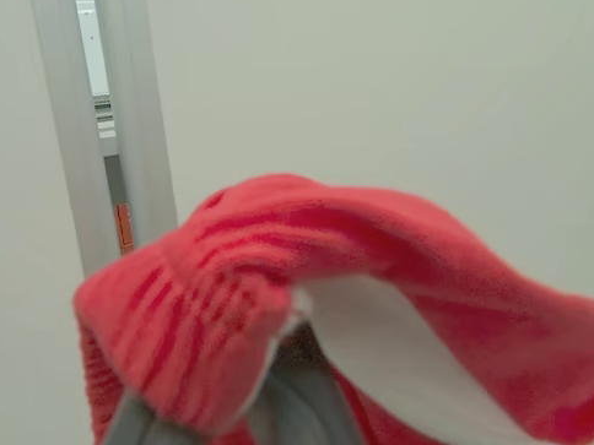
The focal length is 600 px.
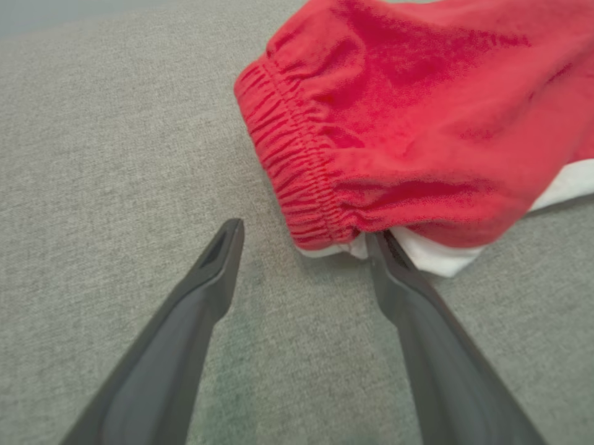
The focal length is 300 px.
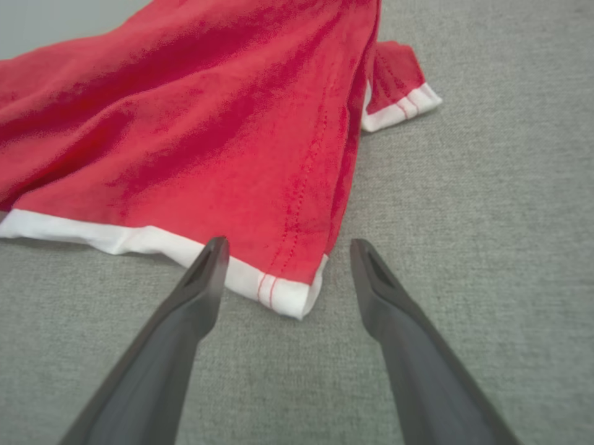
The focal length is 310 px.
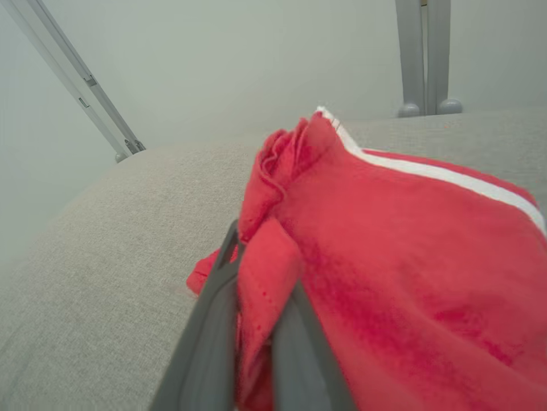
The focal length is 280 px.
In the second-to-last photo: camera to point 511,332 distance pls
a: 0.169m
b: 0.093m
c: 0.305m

b

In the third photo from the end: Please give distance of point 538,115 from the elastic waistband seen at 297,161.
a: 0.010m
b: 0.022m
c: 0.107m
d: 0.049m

c

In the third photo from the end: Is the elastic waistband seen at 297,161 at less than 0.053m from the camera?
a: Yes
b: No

b

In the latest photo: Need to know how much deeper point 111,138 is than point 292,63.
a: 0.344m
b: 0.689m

a

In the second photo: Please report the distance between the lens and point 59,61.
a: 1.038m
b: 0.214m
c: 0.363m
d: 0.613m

b

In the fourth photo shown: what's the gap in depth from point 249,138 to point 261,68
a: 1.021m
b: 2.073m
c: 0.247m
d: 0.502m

c

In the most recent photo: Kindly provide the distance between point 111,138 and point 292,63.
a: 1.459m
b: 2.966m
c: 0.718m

c

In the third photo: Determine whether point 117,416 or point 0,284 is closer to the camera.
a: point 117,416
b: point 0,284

a

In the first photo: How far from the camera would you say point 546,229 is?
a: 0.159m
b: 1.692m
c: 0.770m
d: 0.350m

c

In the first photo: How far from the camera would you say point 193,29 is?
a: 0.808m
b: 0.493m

b

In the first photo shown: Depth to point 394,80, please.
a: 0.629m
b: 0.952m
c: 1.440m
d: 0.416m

a

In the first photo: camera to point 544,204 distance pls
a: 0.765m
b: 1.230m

a

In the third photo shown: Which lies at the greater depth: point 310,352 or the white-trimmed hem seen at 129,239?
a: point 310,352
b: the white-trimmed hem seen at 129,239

b

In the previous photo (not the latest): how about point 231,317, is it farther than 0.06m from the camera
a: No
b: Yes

b

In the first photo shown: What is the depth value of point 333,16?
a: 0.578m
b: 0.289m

a

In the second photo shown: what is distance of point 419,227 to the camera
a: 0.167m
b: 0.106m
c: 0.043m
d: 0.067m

b

